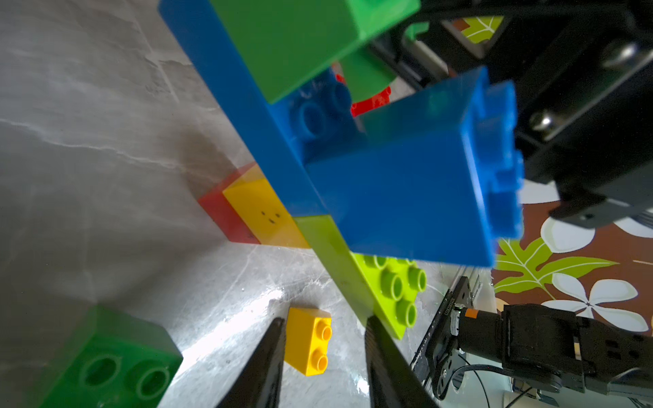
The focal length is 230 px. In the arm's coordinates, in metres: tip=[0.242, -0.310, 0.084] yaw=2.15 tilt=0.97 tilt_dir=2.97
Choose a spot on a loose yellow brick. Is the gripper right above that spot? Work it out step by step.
Loose yellow brick: at (309, 339)
Where the gripper would land: (245, 301)
Error right in the picture ≈ 0.033 m
Error up in the picture ≈ -0.023 m
Picture right, in the arm's axes = (cos(yaw), sin(yaw)) = (cos(2.15), sin(2.15)) = (-0.547, 0.837)
Picture up, in the arm's axes = (-sin(yaw), cos(yaw)) = (-0.837, -0.547)
Move = error right · picture right + error up · picture up = 0.033 · (-0.547, 0.837) + (-0.023) · (-0.837, -0.547) = (0.001, 0.040) m
New position = tip + move = (0.242, -0.310) + (0.001, 0.040) = (0.243, -0.270) m
Length of the move = √(0.001² + 0.040²) = 0.040 m
Lined up (within 0.02 m)? 0.040 ≥ 0.02, so no
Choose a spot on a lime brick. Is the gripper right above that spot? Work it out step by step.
Lime brick: at (392, 286)
Where the gripper would land: (245, 301)
Error right in the picture ≈ 0.009 m
Error up in the picture ≈ 0.019 m
Picture right, in the arm's axes = (cos(yaw), sin(yaw)) = (cos(2.15), sin(2.15)) = (-0.547, 0.837)
Picture up, in the arm's axes = (-sin(yaw), cos(yaw)) = (-0.837, -0.547)
Move = error right · picture right + error up · picture up = 0.009 · (-0.547, 0.837) + 0.019 · (-0.837, -0.547) = (-0.021, -0.003) m
New position = tip + move = (0.242, -0.310) + (-0.021, -0.003) = (0.221, -0.313) m
Length of the move = √((-0.021)² + (-0.003)²) = 0.021 m
Lined up (within 0.02 m)? 0.021 ≥ 0.02, so no
